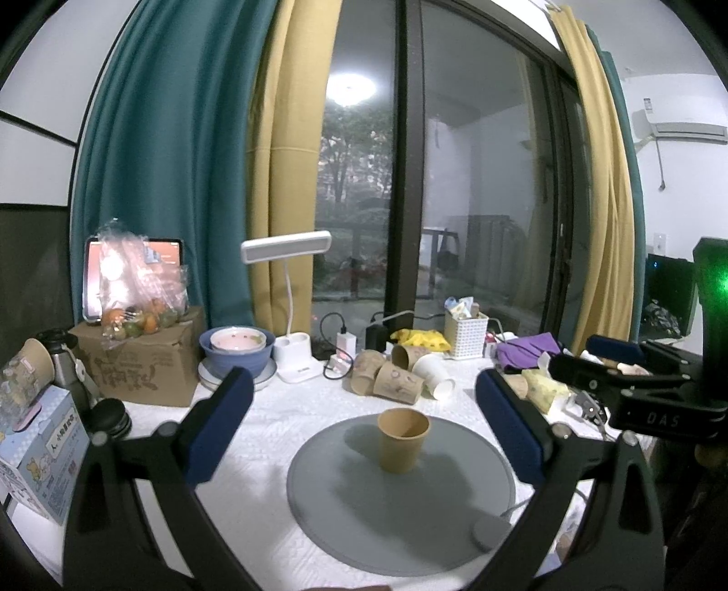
From this vantage point, how far off is point <502, 404>?

Approximately 0.086 meters.

Is there a cardboard box in this image?

Yes.

Can the camera see the cup right now?

Yes.

What's the range from the camera to point <205, 324>?

Approximately 0.576 meters.

Find the blue bowl and give the pixel.

<237, 355>

